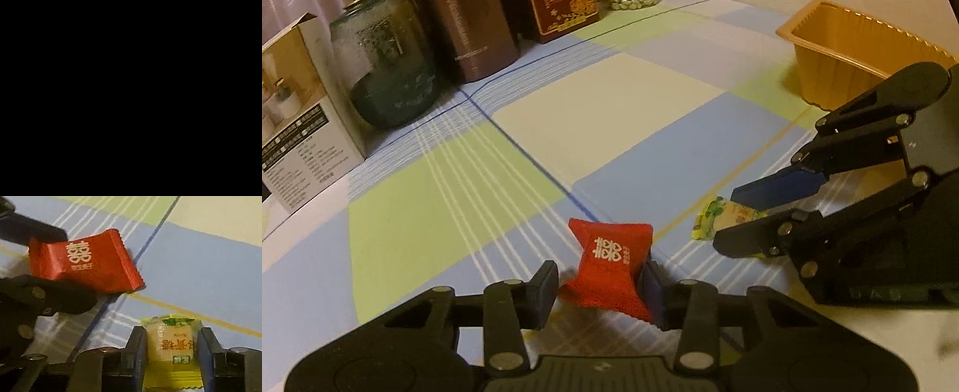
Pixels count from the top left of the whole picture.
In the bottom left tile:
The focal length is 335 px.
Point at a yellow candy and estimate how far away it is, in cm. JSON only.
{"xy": [173, 346], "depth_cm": 13.4}
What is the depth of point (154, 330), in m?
0.14
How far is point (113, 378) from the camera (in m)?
0.09
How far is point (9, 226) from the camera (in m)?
0.18
